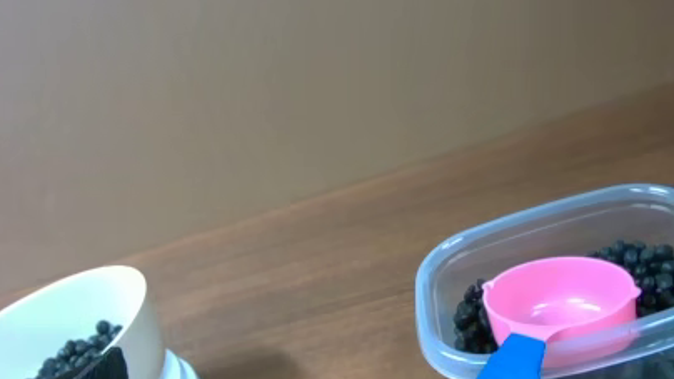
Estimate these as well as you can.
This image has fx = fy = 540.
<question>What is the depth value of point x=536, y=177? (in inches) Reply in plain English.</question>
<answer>The camera sees point x=536, y=177 at a depth of 19.7 in.</answer>
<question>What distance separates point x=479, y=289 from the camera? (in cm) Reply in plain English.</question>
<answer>From the viewpoint of this photo, point x=479, y=289 is 32.6 cm away.</answer>
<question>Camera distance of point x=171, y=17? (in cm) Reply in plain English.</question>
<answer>Seen from the camera, point x=171, y=17 lies at a depth of 58.0 cm.</answer>
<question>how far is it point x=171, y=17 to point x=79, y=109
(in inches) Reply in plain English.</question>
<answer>Point x=171, y=17 and point x=79, y=109 sit about 6.2 in from each other.</answer>
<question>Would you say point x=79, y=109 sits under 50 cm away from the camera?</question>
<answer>No</answer>
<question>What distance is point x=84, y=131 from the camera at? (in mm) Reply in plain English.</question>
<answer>In camera coordinates, point x=84, y=131 has a depth of 647 mm.</answer>
